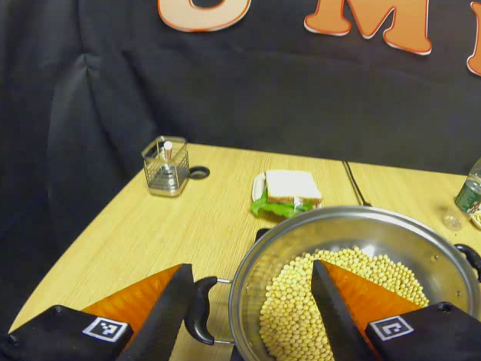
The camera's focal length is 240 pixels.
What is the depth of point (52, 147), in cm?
53.1
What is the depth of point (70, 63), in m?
0.533
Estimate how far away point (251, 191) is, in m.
0.534
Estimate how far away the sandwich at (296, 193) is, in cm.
48.4
